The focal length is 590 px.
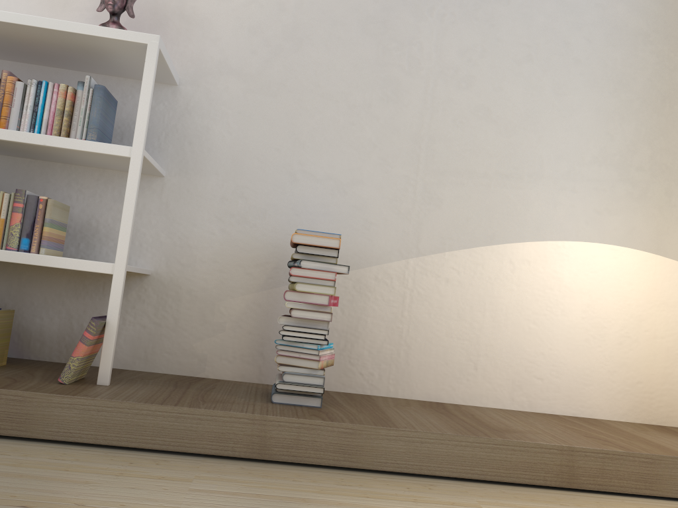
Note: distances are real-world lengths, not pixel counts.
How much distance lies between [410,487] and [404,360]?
904mm

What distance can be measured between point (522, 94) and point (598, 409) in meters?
1.62

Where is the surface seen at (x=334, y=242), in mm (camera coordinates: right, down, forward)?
(-20, -47, 2370)

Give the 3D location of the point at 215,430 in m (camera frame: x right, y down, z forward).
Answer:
(-0.43, 0.61, 2.02)

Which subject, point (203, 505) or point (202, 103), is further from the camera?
point (202, 103)

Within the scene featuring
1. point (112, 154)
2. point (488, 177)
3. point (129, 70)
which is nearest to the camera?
point (112, 154)

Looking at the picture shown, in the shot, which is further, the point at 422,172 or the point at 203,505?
the point at 422,172

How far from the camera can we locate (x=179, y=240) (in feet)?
9.03

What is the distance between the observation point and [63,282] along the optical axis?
269 cm

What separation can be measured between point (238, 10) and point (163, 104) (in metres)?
0.59

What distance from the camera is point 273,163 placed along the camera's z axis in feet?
9.25

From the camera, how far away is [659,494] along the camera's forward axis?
216 centimetres

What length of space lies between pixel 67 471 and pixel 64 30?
65.3 inches

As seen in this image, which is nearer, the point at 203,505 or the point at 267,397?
the point at 203,505

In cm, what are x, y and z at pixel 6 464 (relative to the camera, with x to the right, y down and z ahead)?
(-97, 62, 171)

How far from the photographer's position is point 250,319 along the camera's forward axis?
2759 mm

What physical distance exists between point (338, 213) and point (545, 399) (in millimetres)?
1362

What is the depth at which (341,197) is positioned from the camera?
2844 mm

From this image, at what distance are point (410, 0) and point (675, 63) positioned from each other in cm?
143

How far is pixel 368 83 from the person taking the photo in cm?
290

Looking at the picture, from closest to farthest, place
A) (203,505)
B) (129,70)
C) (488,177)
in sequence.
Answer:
1. (203,505)
2. (129,70)
3. (488,177)

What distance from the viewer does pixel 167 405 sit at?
2020 mm

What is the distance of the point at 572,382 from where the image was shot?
2.89 metres
